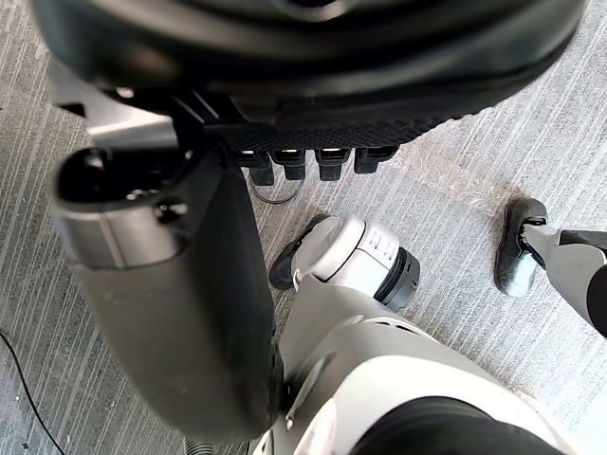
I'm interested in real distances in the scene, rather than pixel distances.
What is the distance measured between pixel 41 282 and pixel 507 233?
1.005 metres

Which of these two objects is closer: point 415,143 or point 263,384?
point 263,384

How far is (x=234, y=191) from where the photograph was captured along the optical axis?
6.2 centimetres

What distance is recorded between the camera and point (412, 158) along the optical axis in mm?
557

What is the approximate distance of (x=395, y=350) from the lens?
0.123 m

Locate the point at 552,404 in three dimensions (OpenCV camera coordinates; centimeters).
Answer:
(52.4, 37.2, 60.4)

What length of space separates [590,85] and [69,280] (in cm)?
113.5

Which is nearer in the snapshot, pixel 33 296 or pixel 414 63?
pixel 414 63

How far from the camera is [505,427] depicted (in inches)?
3.49

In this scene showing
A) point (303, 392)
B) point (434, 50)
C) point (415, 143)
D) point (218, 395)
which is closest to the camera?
point (434, 50)

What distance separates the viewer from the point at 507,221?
54.3cm

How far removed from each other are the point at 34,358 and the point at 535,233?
110.6cm

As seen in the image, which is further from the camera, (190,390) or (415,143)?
(415,143)

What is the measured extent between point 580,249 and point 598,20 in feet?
1.537

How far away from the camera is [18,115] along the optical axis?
617 millimetres

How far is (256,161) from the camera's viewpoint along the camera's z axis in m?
0.110

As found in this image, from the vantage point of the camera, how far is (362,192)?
57.2cm

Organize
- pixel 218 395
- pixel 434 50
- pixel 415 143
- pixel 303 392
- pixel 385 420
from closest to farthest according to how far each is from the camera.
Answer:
pixel 434 50 < pixel 218 395 < pixel 385 420 < pixel 303 392 < pixel 415 143

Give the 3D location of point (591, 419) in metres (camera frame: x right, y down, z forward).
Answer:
(0.620, 0.412, 0.602)

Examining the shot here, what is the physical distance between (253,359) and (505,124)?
2.122 feet

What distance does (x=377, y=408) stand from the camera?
10.3 centimetres

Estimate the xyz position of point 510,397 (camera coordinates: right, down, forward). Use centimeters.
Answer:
(8.4, 6.9, 11.8)

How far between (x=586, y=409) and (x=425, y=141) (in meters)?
0.676
